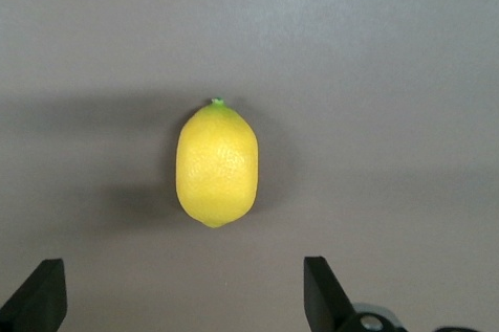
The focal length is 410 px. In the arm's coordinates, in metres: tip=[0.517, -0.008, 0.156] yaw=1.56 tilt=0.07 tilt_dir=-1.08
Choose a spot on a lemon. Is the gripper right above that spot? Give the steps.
Lemon: pixel (217, 148)
Going straight down, the gripper lands at: (203, 183)
Error right in the image ~ 0.009 m
Error up in the image ~ 0.023 m
Image right, in the arm's axes = (cos(yaw), sin(yaw)) = (cos(1.56), sin(1.56)) = (0.011, 1.000)
Image up, in the arm's axes = (-sin(yaw), cos(yaw)) = (-1.000, 0.011)
Move = error right * image right + error up * image up = 0.009 * (0.011, 1.000) + 0.023 * (-1.000, 0.011) = (-0.023, 0.009) m
New position = tip + move = (0.517, -0.008) + (-0.023, 0.009) = (0.494, 0.001) m
Length of the move = sqrt((-0.023)**2 + 0.009**2) = 0.025 m
Lined up (within 0.02 m)? 0.025 >= 0.02, so no
